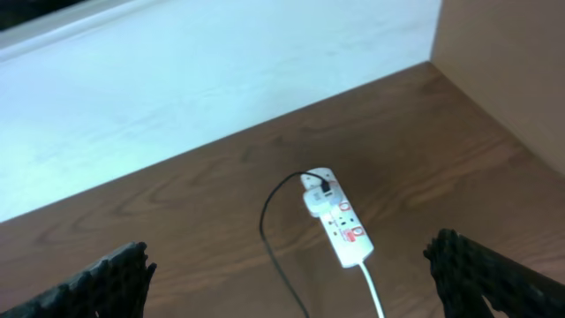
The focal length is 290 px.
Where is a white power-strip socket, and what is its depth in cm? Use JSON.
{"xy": [346, 232], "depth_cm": 52.8}
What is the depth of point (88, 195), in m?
0.74
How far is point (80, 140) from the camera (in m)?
0.63
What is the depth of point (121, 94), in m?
0.58
